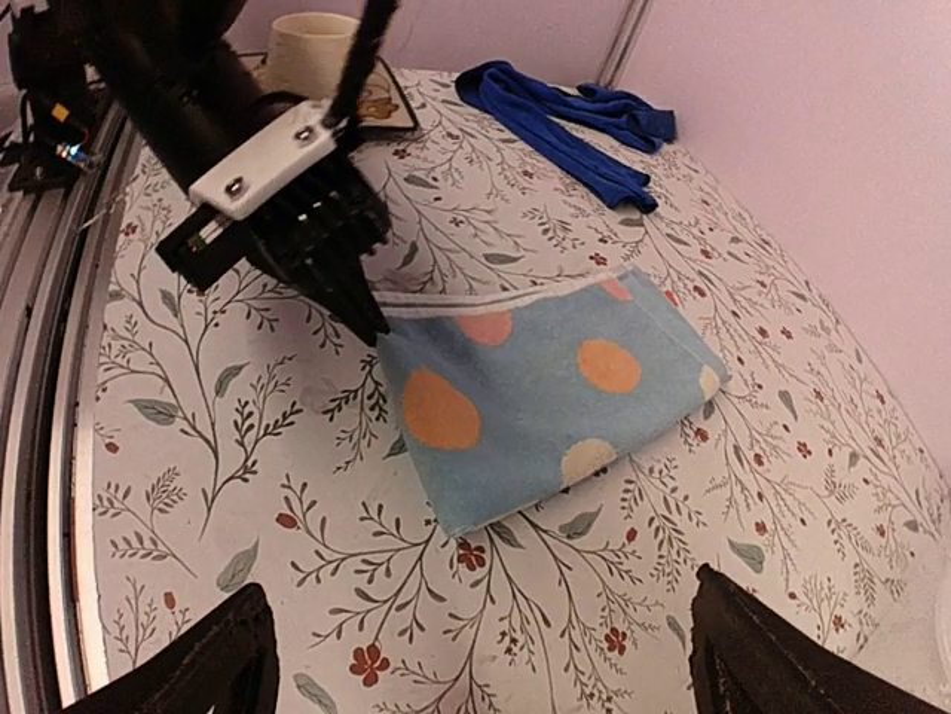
**Please estimate the fingertips' distance from the towel seen at (520, 394). Answer in mm. Answer in a sentence.**
The gap from the gripper tips to the towel seen at (520, 394) is around 202 mm.

